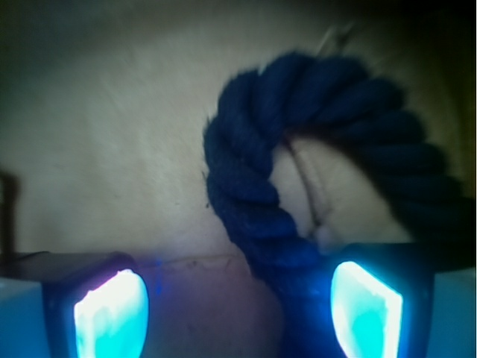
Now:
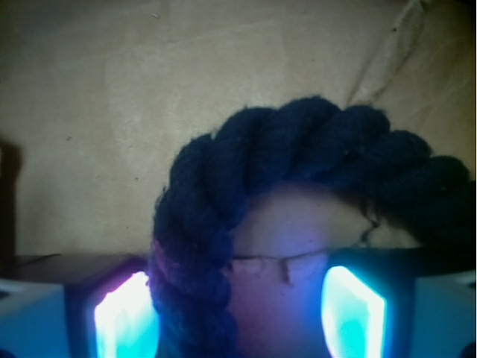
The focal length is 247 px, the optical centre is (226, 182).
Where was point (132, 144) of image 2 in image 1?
[111, 168]
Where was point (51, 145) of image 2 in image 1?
[45, 173]
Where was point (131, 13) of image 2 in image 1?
[104, 60]
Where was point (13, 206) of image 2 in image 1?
[15, 225]
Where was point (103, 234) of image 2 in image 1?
[92, 243]
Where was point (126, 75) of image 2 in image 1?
[103, 112]
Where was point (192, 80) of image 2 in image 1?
[157, 114]
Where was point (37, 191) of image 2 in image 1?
[36, 211]
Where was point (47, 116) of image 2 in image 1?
[40, 149]
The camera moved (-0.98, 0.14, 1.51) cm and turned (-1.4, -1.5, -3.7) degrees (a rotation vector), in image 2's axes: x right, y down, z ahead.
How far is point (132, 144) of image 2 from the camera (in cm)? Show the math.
Match in image 1: (111, 168)
Lens distortion: small
Corrected for the turn = (111, 168) rotated by (1.4, 1.5, 3.7) degrees = (120, 155)
Parallax in x = 120 - 132 = -12 px
Pixels from centre = 120 - 226 = -106 px
Depth = (focal length · move right - pixels from centre · move ahead) / parallax = (247 · (-0.98) - (-106) · 1.51) / (-12) = (-242.06 - (-160.06)) / (-12) = -82 / (-12) = 6.8 cm
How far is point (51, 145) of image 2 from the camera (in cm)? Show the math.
Match in image 1: (45, 173)
Lens distortion: too large to triangulate
Estimated depth ≈ 6.6 cm
